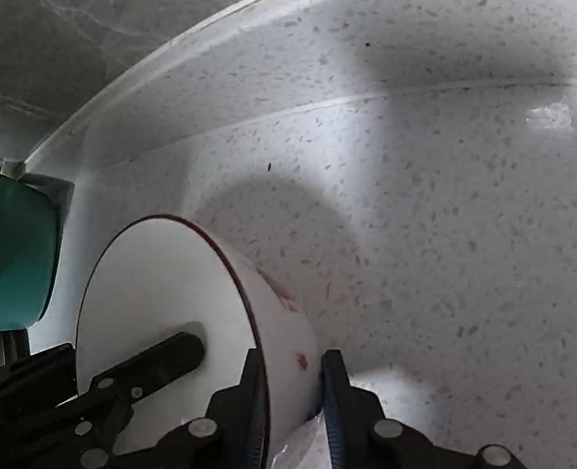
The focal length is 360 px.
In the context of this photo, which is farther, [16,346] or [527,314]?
[16,346]

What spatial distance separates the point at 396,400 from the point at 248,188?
0.397 feet

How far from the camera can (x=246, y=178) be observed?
0.18 m

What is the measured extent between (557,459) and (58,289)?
0.42 meters

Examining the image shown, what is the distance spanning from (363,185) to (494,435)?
0.11m

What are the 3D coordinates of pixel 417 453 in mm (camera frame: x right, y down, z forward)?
(27, 45, 61)

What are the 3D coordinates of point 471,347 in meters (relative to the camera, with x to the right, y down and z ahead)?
(0.061, 0.037, 0.103)

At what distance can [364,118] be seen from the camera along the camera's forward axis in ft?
0.49

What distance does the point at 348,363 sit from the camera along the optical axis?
128mm

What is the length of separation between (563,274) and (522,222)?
0.02 m

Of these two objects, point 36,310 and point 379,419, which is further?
point 36,310

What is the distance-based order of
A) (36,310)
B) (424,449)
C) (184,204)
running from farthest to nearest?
(36,310), (184,204), (424,449)

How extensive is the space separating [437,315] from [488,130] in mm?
72

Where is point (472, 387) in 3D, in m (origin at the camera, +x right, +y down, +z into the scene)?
(0.062, 0.050, 0.099)

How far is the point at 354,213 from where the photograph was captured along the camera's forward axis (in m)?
0.14

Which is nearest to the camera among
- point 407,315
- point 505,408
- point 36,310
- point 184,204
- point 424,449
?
point 424,449

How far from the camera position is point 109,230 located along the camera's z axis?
0.27 metres

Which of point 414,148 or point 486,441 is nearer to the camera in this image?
point 486,441

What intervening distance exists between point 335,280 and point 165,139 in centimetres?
16.0

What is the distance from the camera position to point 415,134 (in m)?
0.13

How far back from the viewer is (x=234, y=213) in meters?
0.18

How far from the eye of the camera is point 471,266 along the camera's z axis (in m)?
0.11

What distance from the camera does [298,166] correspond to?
0.540ft
